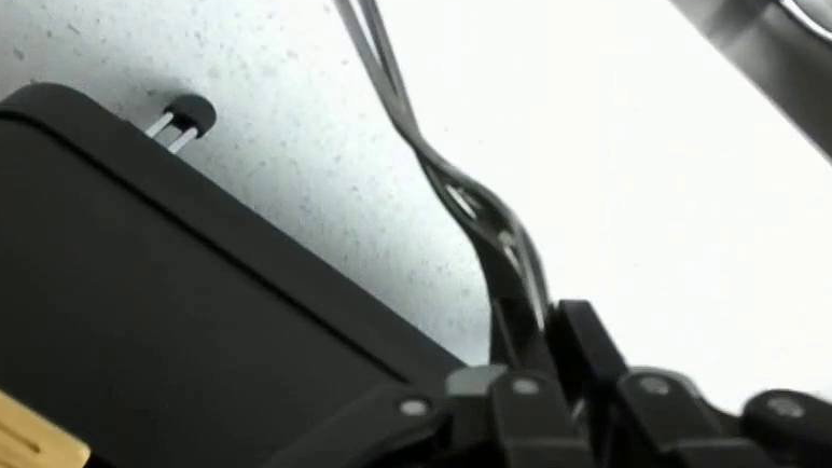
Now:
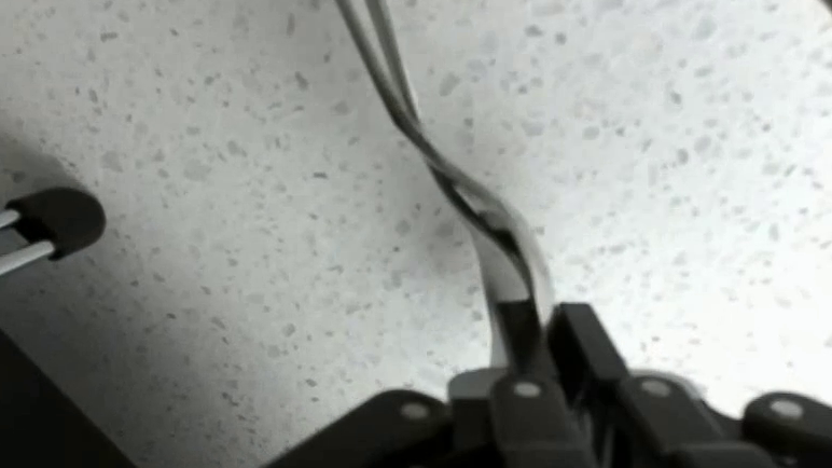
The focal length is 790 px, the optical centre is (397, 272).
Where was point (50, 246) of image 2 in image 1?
[195, 131]
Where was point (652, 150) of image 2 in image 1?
[527, 20]
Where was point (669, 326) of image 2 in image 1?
[551, 115]
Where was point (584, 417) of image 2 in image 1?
on the gripper
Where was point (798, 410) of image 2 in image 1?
on the gripper
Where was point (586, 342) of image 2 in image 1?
on the gripper
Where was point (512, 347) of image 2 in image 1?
on the gripper
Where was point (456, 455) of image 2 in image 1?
on the gripper
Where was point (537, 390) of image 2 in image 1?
on the gripper
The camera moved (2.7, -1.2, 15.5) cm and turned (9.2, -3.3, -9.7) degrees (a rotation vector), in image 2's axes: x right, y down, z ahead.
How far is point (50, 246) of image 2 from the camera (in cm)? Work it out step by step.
Match in image 1: (195, 131)
Lens distortion: small
Corrected for the turn = (195, 131) rotated by (-9.2, 3.3, 9.7) degrees = (261, 233)
Parallax in x = 261 - 50 = 211 px
Pixels from centre = 261 - 397 = -136 px
Depth = (focal length · move right - pixels from centre · move ahead) / parallax = (790 · 2.7 - (-136) · 15.5) / 211 = (2133 - (-2108)) / 211 = 4241 / 211 = 20.1 cm
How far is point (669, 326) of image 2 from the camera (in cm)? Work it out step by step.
Match in image 1: (551, 115)
Lens distortion: small
Corrected for the turn = (551, 115) rotated by (-9.2, 3.3, 9.7) degrees = (609, 274)
Parallax in x = 609 - 669 = -60 px
Pixels from centre = 609 - 397 = 212 px
Depth = (focal length · move right - pixels from centre · move ahead) / parallax = (790 · 2.7 - 212 · 15.5) / (-60) = (2133 - 3286) / (-60) = -1153 / (-60) = 19.2 cm
